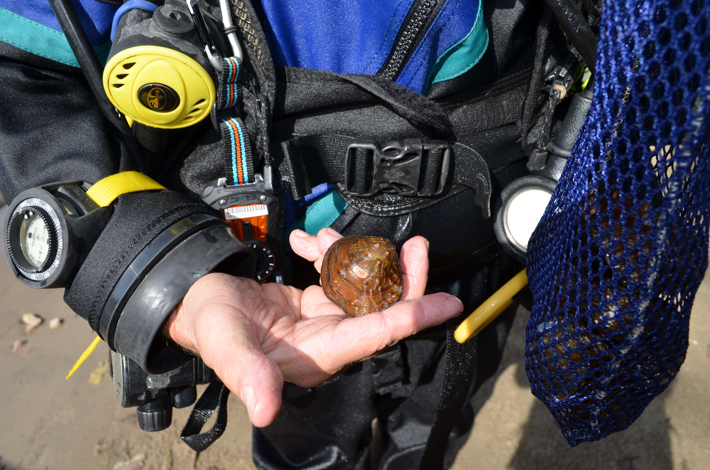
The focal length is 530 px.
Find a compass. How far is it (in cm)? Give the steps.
Position in the image: (35, 238)
Endpoints: (31, 198), (38, 280)
Size in the image = √((38 - 31)² + (280 - 198)²) = 82 px
True size ≈ 5.1 cm
Depth = focal length × true size / size in the image = 530 × 5.1 / 82 = 33.0 cm
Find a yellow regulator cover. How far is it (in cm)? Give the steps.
Position in the image: (159, 86)
Endpoints: (103, 71), (213, 102)
Size in the image = √((213 - 103)² + (102 - 71)²) = 114 px
True size ≈ 7.0 cm
Depth = focal length × true size / size in the image = 530 × 7.0 / 114 = 32.5 cm
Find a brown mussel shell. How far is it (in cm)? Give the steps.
Position in the image: (361, 275)
Endpoints: (323, 260), (402, 289)
Size in the image = √((402 - 323)² + (289 - 260)²) = 84 px
True size ≈ 5.8 cm
Depth = focal length × true size / size in the image = 530 × 5.8 / 84 = 36.6 cm
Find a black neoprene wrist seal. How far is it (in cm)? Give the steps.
Position in the image: (152, 272)
Endpoints: (101, 336), (203, 205)
Size in the image = √((203 - 101)² + (336 - 205)²) = 166 px
True size ≈ 10.2 cm
Depth = focal length × true size / size in the image = 530 × 10.2 / 166 = 32.6 cm
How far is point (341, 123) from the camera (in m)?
0.388
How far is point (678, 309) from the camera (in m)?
0.276
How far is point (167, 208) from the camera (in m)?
0.336
